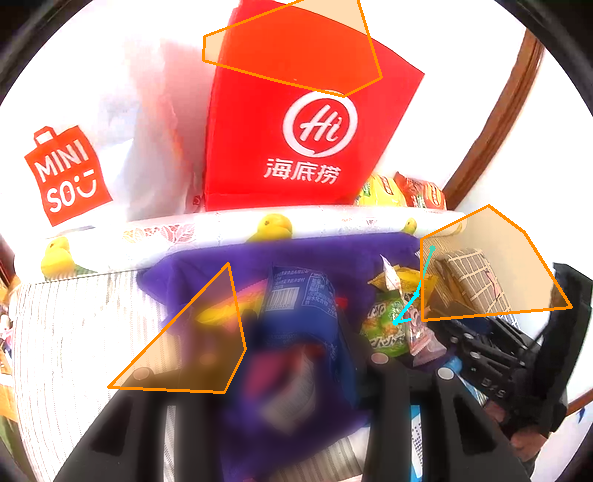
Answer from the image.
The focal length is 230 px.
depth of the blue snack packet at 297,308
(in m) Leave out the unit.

0.108

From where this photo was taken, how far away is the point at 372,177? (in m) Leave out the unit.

0.391

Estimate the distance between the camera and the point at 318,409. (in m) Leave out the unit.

0.175

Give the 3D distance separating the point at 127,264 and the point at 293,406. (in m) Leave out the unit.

0.202

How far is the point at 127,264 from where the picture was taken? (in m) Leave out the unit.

0.188

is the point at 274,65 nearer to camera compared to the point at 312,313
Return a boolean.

False

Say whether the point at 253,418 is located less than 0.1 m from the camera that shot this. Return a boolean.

False

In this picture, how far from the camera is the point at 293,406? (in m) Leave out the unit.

0.139

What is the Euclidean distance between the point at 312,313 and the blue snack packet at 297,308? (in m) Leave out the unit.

0.009

